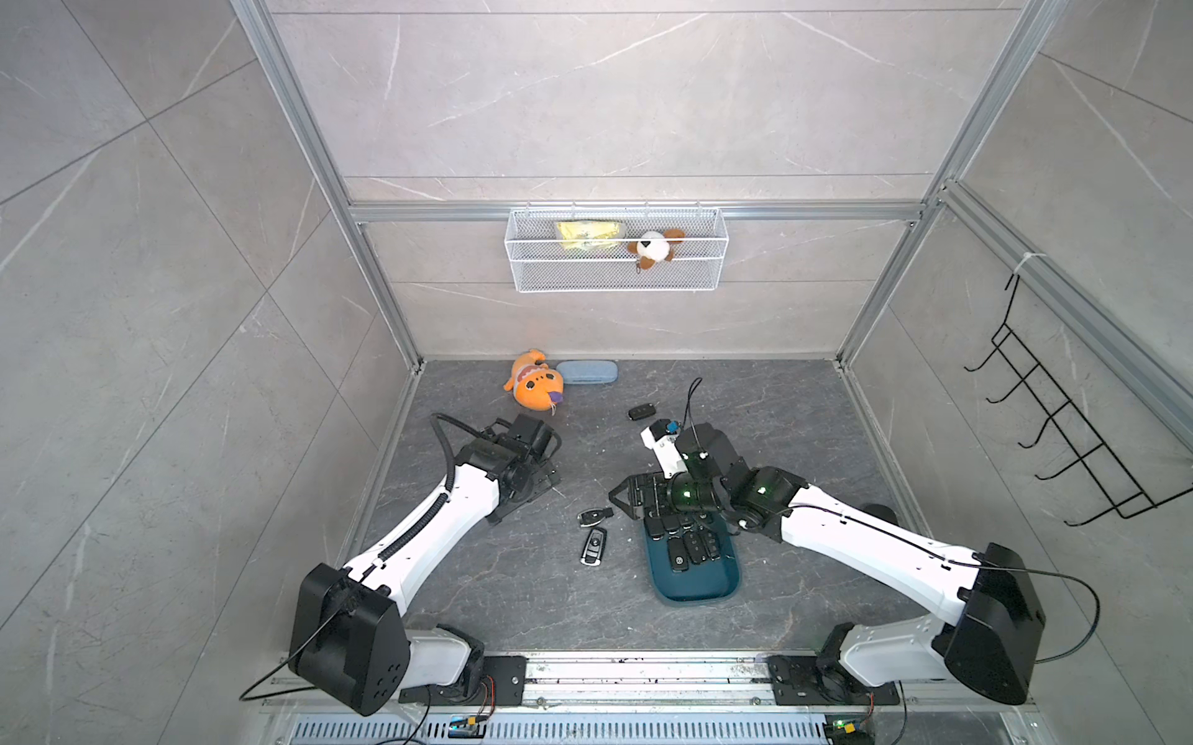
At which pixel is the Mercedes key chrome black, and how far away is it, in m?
(591, 516), 0.928 m
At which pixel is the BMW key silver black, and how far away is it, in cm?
(594, 543), 88.6 cm
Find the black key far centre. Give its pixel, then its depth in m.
(645, 410), 1.105 m
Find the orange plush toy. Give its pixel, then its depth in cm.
(537, 385), 106.2 cm
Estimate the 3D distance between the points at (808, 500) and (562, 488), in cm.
56.4
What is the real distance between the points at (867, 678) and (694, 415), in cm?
62.3
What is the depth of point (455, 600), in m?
0.838
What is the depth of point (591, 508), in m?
0.950
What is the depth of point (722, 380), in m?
1.184
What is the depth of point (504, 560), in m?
0.887
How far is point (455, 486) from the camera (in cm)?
53.6
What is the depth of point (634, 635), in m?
0.800
